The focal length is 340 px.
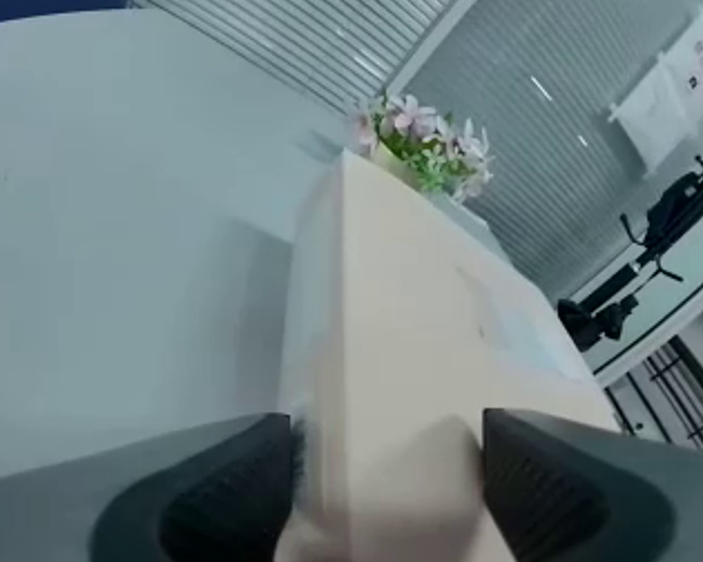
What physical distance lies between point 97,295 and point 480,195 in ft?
3.095

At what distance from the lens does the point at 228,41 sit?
61.5 centimetres

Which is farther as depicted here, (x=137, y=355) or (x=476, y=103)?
(x=476, y=103)

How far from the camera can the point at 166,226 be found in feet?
0.764

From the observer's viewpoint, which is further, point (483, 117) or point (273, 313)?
point (483, 117)

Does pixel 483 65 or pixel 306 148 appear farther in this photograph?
pixel 483 65

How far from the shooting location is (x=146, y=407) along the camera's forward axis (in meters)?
0.153

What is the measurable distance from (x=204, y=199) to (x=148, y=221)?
62 mm

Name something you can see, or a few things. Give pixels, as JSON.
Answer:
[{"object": "folder", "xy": [402, 386]}]

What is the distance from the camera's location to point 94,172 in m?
0.215

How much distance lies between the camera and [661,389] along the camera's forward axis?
80.36 inches

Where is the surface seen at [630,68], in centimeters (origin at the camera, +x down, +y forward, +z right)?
(-57.4, 63.1, 76.3)

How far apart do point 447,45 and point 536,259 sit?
784mm

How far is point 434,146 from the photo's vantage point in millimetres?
431

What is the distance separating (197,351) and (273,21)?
2.379 ft

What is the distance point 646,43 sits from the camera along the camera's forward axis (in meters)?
0.577

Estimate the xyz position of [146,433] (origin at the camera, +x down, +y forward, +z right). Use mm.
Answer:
(74, 145, -98)

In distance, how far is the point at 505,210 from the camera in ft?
3.109
